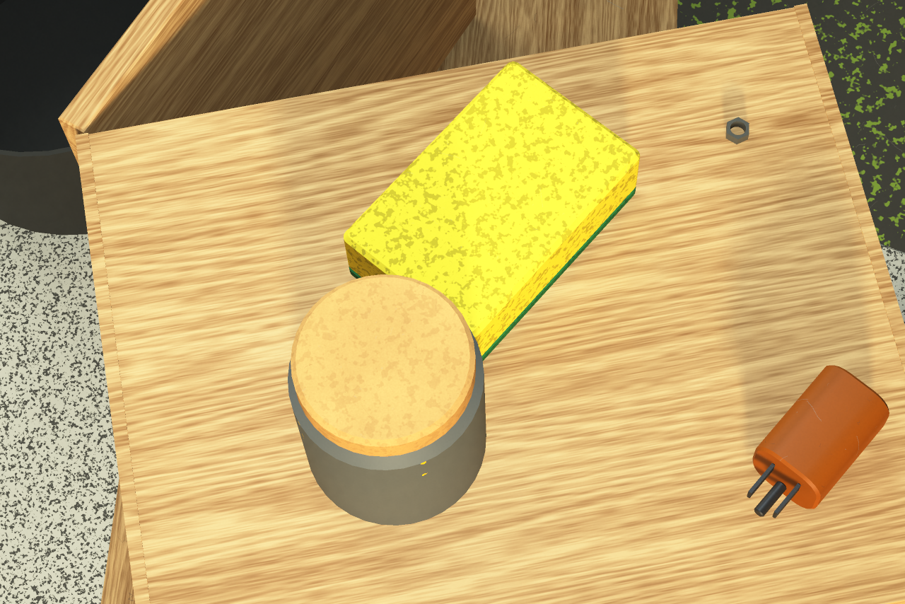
Q: Width across the jar at 389,399, please. Tell me briefly.
A: Around 7.2 centimetres across.
Q: How long does the plug at 817,440 measure from end to end? Tell me briefly.
A: Around 6.7 centimetres long.
Q: Would you mind estimating how wide the plug at 817,440 is? Tell me briefly.
A: 3.2 centimetres or so.
Q: Which is further off, the nut at 740,124 or the jar at 389,399? Tell me briefly.
A: Looks like the nut.
Q: How far would I have to move to get from the jar at 389,399 to the sponge at 498,203 in a straight line? Tell me briefly.
A: Just about 13.0 centimetres.
